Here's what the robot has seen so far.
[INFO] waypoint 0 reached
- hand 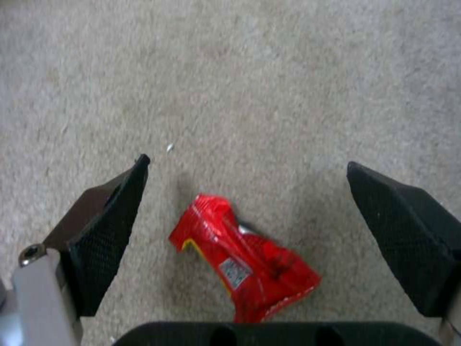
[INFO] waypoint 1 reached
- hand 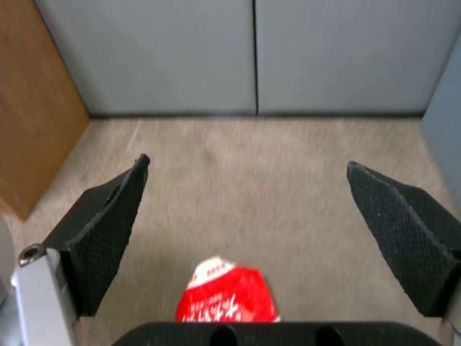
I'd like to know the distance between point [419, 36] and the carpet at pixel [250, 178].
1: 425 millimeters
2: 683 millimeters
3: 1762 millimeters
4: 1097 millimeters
1: 425 millimeters
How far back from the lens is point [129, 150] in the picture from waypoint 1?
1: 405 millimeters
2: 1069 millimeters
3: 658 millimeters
3: 658 millimeters
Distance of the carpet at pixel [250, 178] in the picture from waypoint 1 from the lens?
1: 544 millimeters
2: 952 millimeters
1: 544 millimeters
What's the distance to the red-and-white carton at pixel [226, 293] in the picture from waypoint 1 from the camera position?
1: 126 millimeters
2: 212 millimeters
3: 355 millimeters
3: 355 millimeters
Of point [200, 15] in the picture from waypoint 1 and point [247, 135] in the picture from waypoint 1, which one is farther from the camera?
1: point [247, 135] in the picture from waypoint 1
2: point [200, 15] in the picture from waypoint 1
1: point [247, 135] in the picture from waypoint 1
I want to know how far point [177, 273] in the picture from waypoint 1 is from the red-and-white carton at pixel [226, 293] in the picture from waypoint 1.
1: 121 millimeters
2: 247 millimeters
1: 121 millimeters
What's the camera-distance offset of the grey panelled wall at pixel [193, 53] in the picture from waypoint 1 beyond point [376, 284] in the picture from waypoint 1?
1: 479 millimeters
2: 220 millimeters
2: 220 millimeters
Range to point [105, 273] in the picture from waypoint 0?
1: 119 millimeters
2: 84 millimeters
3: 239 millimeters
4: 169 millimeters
2: 84 millimeters
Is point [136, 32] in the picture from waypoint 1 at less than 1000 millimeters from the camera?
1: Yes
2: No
1: Yes
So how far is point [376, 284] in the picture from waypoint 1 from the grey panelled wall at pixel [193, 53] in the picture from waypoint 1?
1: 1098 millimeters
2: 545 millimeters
2: 545 millimeters
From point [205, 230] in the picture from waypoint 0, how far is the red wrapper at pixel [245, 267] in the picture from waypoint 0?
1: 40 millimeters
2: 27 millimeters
2: 27 millimeters
